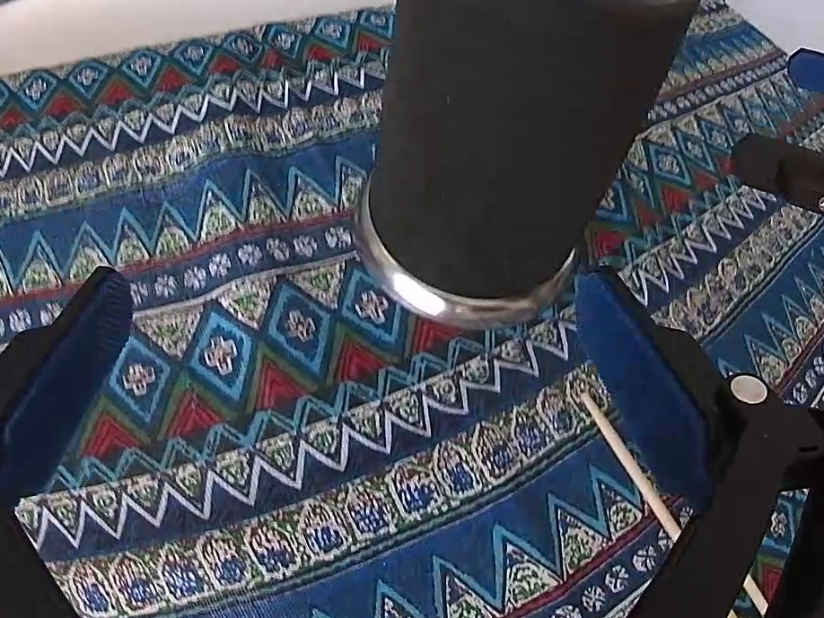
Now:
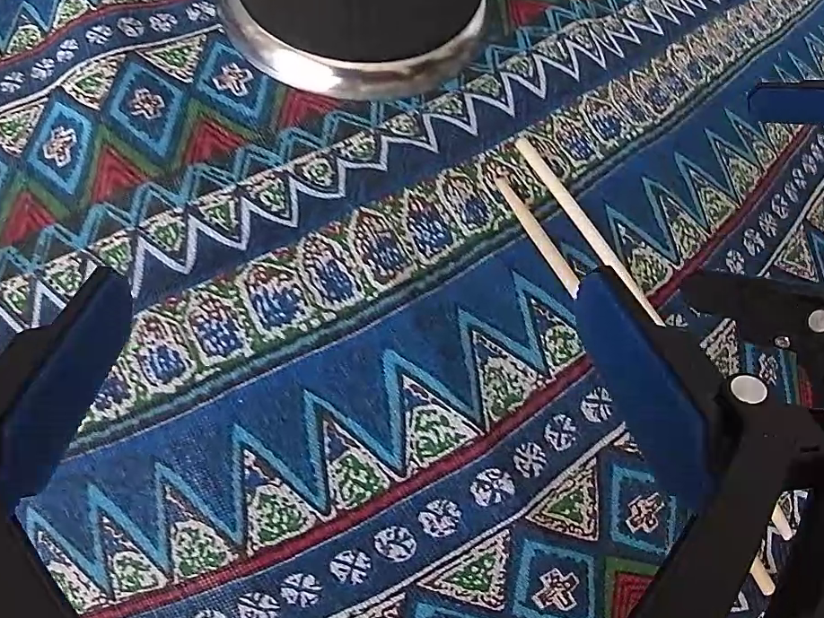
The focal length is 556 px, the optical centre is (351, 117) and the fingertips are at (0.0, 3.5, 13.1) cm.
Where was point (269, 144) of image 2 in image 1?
[405, 367]
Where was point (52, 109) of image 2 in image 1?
[209, 319]
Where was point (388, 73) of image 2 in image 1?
[498, 307]
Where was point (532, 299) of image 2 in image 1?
[602, 484]
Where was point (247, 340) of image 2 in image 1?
[392, 521]
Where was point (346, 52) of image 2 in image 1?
[465, 289]
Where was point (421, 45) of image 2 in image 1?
[526, 283]
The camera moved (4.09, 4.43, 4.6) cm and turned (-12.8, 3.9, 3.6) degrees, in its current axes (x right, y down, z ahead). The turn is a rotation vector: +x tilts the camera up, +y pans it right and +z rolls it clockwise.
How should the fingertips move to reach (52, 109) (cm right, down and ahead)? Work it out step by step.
Same point in image 1: (209, 319)
Lens distortion: too large to triangulate
Depth ≈ 19.2 cm
Right of the camera ≈ -11.5 cm
Down from the camera ≈ -0.3 cm
From the fingertips = (right, down, depth) - fingertips = (-11.5, -0.3, 19.2) - (0.0, 3.5, 13.1) = (-11.5, -3.8, 6.1) cm
If I closed now, would that point be between the fingertips? no
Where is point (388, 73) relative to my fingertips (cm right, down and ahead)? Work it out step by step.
Same point in image 1: (498, 307)
Lens distortion: too large to triangulate
Depth ≈ 20.5 cm
Right of the camera = (x - centre x) × depth / focal length = (388 - 351) × 20.5 / 556 = 1.4 cm
Down from the camera = (y - centre y) × depth / focal length = (73 - 117) × 20.5 / 556 = -1.6 cm
From the fingertips = (right, down, depth) - fingertips = (1.4, -1.6, 20.5) - (0.0, 3.5, 13.1) = (1.4, -5.1, 7.4) cm
If I closed now, would that point be between the fingertips? no
